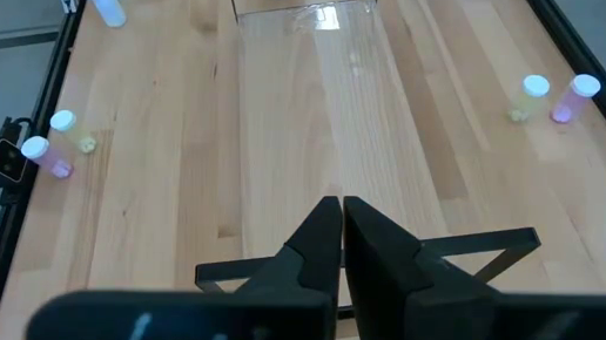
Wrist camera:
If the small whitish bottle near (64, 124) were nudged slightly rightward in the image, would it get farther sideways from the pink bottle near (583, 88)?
No.
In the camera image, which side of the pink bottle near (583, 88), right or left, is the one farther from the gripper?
Right.
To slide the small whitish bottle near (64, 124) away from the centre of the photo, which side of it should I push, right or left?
Right.
